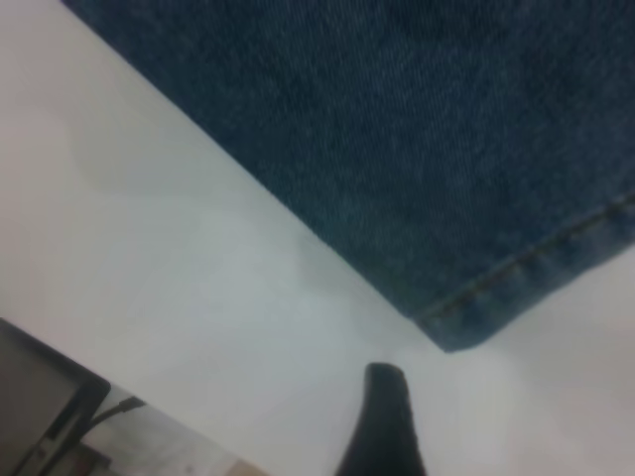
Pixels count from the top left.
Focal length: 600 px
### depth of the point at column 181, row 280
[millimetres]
Approximately 203 mm.

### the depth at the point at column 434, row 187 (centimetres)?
The point at column 434, row 187 sits about 18.1 cm away.

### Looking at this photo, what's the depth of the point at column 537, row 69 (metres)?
0.166 m from the camera.

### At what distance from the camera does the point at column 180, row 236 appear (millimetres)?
It's 197 mm away.

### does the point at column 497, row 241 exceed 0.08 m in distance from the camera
Yes

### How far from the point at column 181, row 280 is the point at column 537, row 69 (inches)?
Just about 5.0 in.

